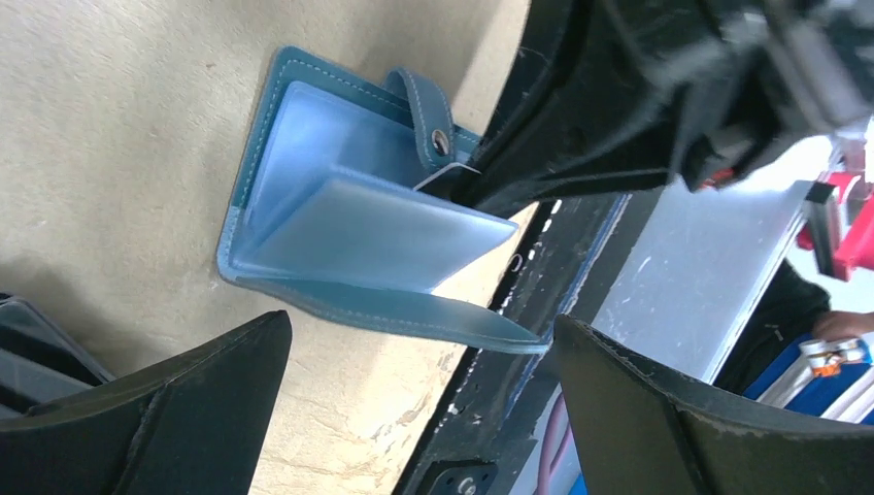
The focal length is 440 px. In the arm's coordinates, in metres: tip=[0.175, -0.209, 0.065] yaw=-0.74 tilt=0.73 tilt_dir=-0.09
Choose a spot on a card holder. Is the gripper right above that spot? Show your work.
Card holder: at (341, 241)
Spot straight below the gripper: (416, 321)
Gap right in the picture ≈ -0.014 m
Gap up in the picture ≈ 0.024 m
Picture right, in the arm's axes = (cos(yaw), sin(yaw)) = (cos(-0.74), sin(-0.74)) = (0.738, -0.674)
Picture up, in the arm's axes = (-sin(yaw), cos(yaw)) = (0.674, 0.738)
Move = gap right × picture right + gap up × picture up = -0.014 × (0.738, -0.674) + 0.024 × (0.674, 0.738) = (0.006, 0.027) m
New position = tip + move = (0.175, -0.209) + (0.006, 0.027) = (0.181, -0.182) m
Distance to move = √(0.006² + 0.027²) = 0.028 m
Lined up (within 0.02 m)? 0.028 ≥ 0.02, so no
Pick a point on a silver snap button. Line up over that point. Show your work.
Silver snap button: at (438, 136)
Spot straight below the gripper: (416, 321)
Gap right in the picture ≈ 0.027 m
Gap up in the picture ≈ 0.056 m
Picture right, in the arm's axes = (cos(yaw), sin(yaw)) = (cos(-0.74), sin(-0.74)) = (0.738, -0.674)
Picture up, in the arm's axes = (-sin(yaw), cos(yaw)) = (0.674, 0.738)
Move = gap right × picture right + gap up × picture up = 0.027 × (0.738, -0.674) + 0.056 × (0.674, 0.738) = (0.058, 0.023) m
New position = tip + move = (0.175, -0.209) + (0.058, 0.023) = (0.233, -0.186) m
Distance to move = √(0.058² + 0.023²) = 0.062 m
Already lined up (within 0.02 m)? 0.062 ≥ 0.02, so no
